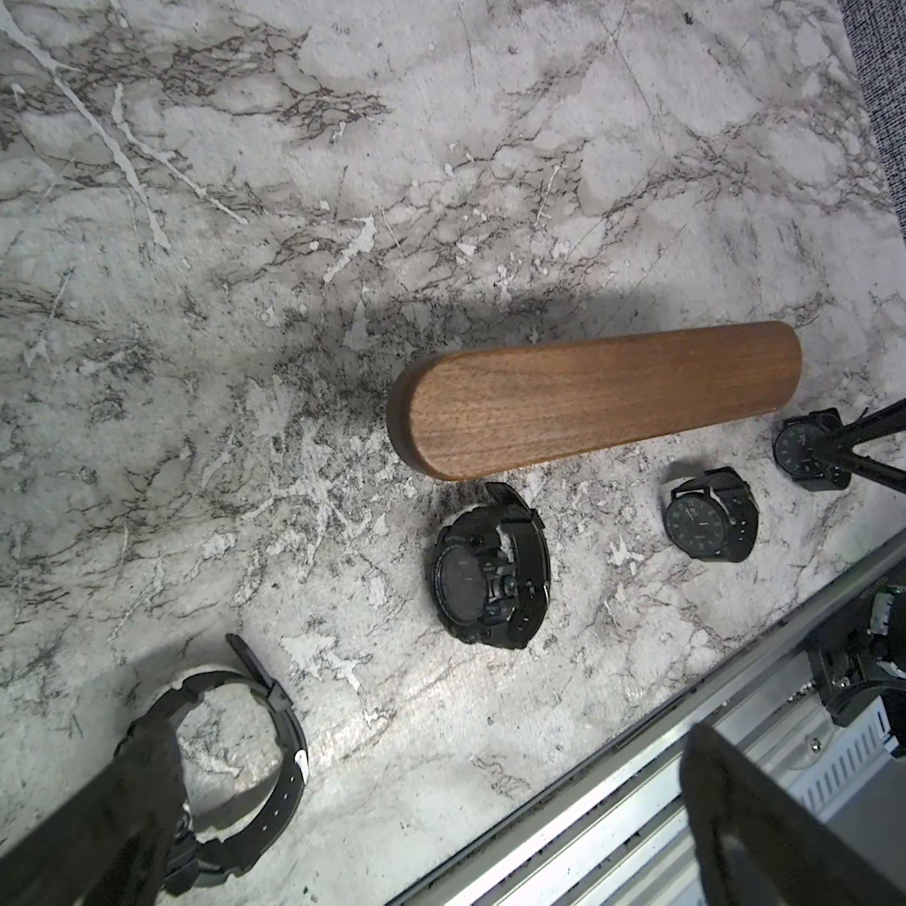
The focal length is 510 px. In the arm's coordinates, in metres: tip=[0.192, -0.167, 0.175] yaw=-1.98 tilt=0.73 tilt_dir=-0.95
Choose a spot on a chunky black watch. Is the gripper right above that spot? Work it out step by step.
Chunky black watch: pixel (710, 517)
Spot straight below the gripper: (278, 621)
Offset right in the image ≈ 0.259 m
Offset up in the image ≈ 0.048 m
Image right, in the arm's axes = (cos(yaw), sin(yaw)) = (cos(-1.98), sin(-1.98)) = (-0.398, -0.917)
Image up, in the arm's axes = (-sin(yaw), cos(yaw)) = (0.917, -0.398)
Move = offset right * image right + offset up * image up = 0.259 * (-0.398, -0.917) + 0.048 * (0.917, -0.398) = (-0.059, -0.257) m
New position = tip + move = (0.192, -0.167) + (-0.059, -0.257) = (0.133, -0.424) m
Length of the move = sqrt((-0.059)^2 + (-0.257)^2) = 0.264 m
Lined up (within 0.02 m)? 0.264 >= 0.02, so no
